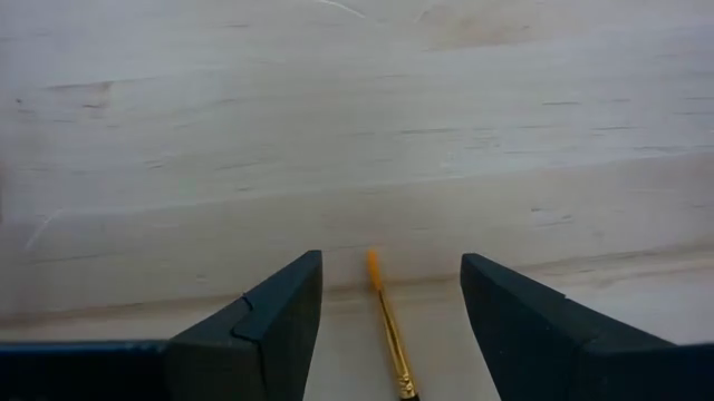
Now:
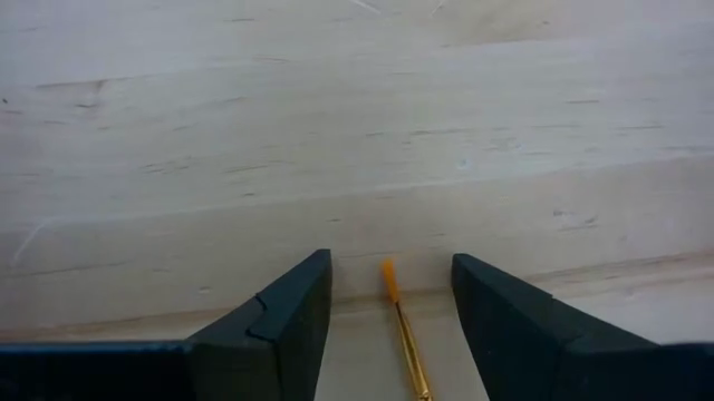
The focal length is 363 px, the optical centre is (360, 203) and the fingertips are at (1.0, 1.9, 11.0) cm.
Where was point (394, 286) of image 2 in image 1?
[377, 277]
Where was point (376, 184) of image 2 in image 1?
[363, 180]
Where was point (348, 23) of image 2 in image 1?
[338, 29]
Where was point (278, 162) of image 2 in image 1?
[271, 159]
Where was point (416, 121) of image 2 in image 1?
[403, 121]
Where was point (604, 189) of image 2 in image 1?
[579, 187]
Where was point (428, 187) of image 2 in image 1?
[414, 184]
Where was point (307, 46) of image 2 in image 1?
[299, 50]
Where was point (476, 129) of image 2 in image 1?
[460, 129]
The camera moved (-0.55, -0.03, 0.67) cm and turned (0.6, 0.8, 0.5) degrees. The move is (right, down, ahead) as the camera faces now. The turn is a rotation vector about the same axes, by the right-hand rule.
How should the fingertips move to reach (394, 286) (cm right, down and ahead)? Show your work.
In image 1: (377, 277)
Lens distortion: small
Without the rotation = (377, 277) rotated by (-0.6, -0.8, -0.5) degrees = (373, 281)
Parallax in x = 373 - 394 = -21 px
Pixels from centre = 373 - 360 = 13 px
Depth = (focal length * move right - pixels from centre * move ahead) / parallax = (363 * (-0.55) - 13 * 0.67) / (-21) = (-199.65 - 8.71) / (-21) = -208.36 / (-21) = 9.9 cm
Right of the camera = (x - centre x) * depth / focal length = (394 - 360) * 9.9 / 363 = 0.9 cm
Down from the camera = (y - centre y) * depth / focal length = (286 - 203) * 9.9 / 363 = 2.3 cm
From the fingertips = (right, down, depth) - fingertips = (0.9, 2.3, 9.9) - (1.0, 1.9, 11.0) = (-0.1, 0.4, -1.1) cm
Would closing now pinch that exact spot? yes
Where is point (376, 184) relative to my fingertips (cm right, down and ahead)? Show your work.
In image 1: (363, 180)
Lens distortion: small
Without the rotation = (363, 180) rotated by (-0.6, -0.8, -0.5) degrees = (358, 184)
Parallax in x = 358 - 376 = -18 px
Pixels from centre = 358 - 360 = -2 px
Depth = (focal length * move right - pixels from centre * move ahead) / parallax = (363 * (-0.55) - (-2) * 0.67) / (-18) = (-199.65 - (-1.34)) / (-18) = -198.31 / (-18) = 11.0 cm
Right of the camera = (x - centre x) * depth / focal length = (376 - 360) * 11.0 / 363 = 0.5 cm
Down from the camera = (y - centre y) * depth / focal length = (184 - 203) * 11.0 / 363 = -0.6 cm
From the fingertips = (right, down, depth) - fingertips = (0.5, -0.6, 11.0) - (1.0, 1.9, 11.0) = (-0.5, -2.5, 0.0) cm
Would closing now pinch that exact spot? no
